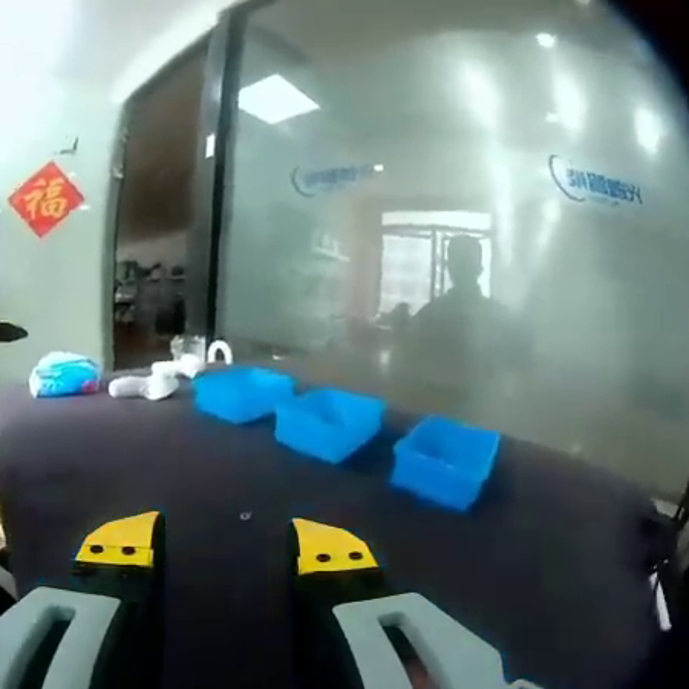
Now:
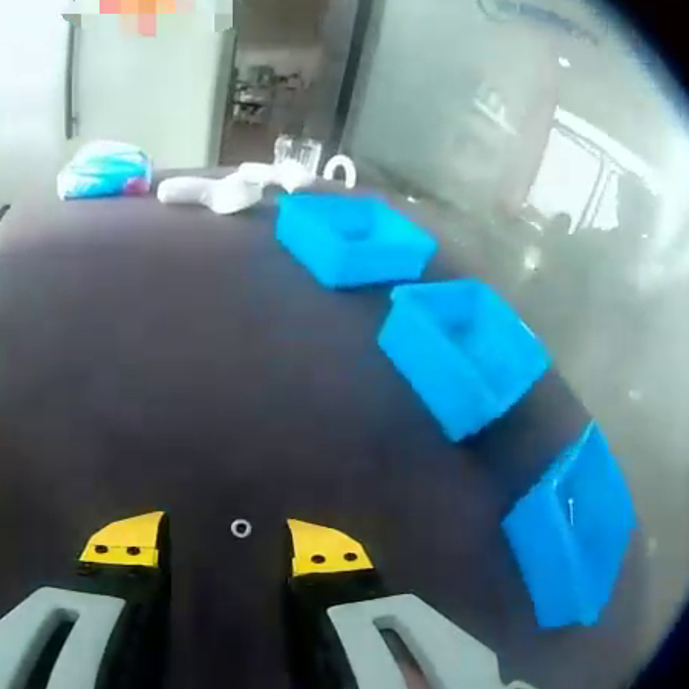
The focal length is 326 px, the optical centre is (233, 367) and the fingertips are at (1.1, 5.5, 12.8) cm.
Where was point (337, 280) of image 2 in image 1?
[243, 418]
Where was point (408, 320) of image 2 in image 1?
[287, 417]
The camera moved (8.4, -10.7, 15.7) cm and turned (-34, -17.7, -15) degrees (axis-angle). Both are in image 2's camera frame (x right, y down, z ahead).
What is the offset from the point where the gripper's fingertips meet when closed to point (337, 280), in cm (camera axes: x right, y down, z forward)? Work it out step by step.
In image 1: (243, 418)
Lens distortion: too large to triangulate
Depth ≈ 28.5 cm
Right of the camera ≈ 9.7 cm
Down from the camera ≈ -8.1 cm
Offset = (right, down, depth) - fingertips = (9.7, -8.1, 28.5) - (1.1, 5.5, 12.8) = (8.6, -13.6, 15.7) cm
Between the fingers? no
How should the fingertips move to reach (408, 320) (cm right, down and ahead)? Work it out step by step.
In image 1: (287, 417)
Lens distortion: too large to triangulate
Depth ≈ 21.2 cm
Right of the camera ≈ 12.7 cm
Down from the camera ≈ -3.4 cm
Offset = (right, down, depth) - fingertips = (12.7, -3.4, 21.2) - (1.1, 5.5, 12.8) = (11.6, -8.9, 8.4) cm
Between the fingers? no
